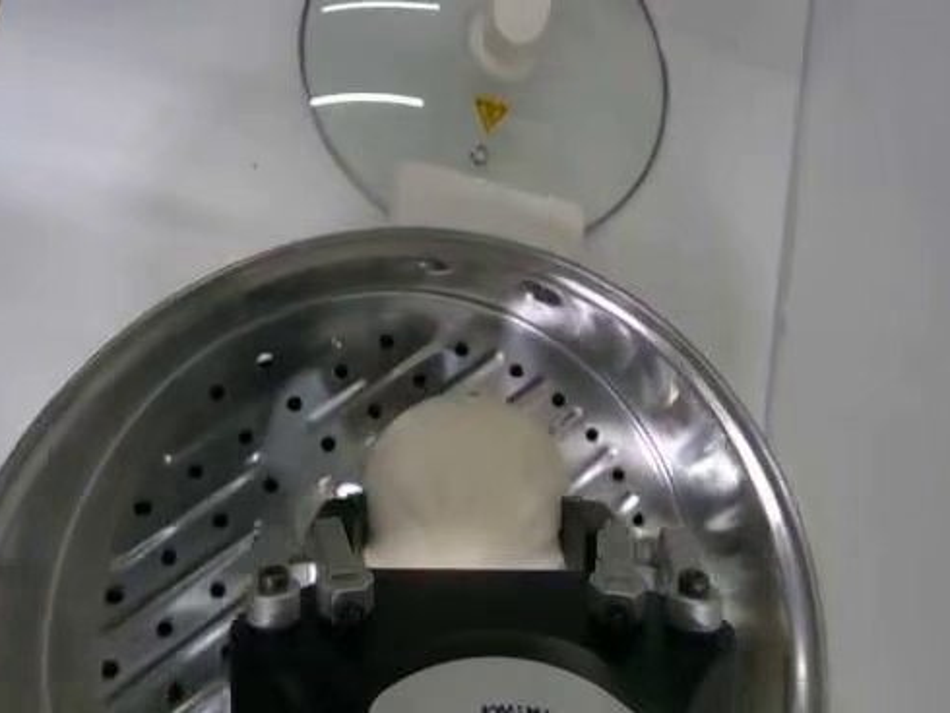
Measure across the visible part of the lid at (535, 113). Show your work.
True size ≈ 28.2 cm
Edges: (311, 113), (664, 113)
Size in pixels = 664 − 311 = 353 px
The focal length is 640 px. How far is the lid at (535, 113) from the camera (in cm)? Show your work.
Depth = focal length × true size ÷ size in pixels = 640 × 28.2 ÷ 353 = 51.1 cm
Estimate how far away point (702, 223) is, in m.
0.51
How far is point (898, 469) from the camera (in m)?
0.51
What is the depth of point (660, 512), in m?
0.29
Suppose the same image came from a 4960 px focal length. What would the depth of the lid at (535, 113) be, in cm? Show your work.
Depth = focal length × true size ÷ size in pixels = 4960 × 28.2 ÷ 353 = 396.2 cm
